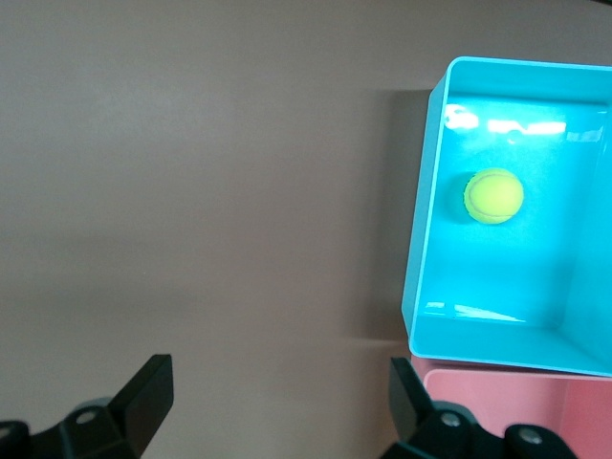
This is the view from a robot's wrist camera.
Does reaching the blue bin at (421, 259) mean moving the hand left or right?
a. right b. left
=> a.
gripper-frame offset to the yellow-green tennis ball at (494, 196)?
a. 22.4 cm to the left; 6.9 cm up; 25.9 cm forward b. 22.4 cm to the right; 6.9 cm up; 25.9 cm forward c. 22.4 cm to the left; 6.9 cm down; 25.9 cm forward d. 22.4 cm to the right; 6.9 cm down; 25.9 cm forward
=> b.
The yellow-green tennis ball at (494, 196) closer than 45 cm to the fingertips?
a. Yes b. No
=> a.
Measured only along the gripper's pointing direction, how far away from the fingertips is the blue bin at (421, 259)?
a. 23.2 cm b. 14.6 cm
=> a.
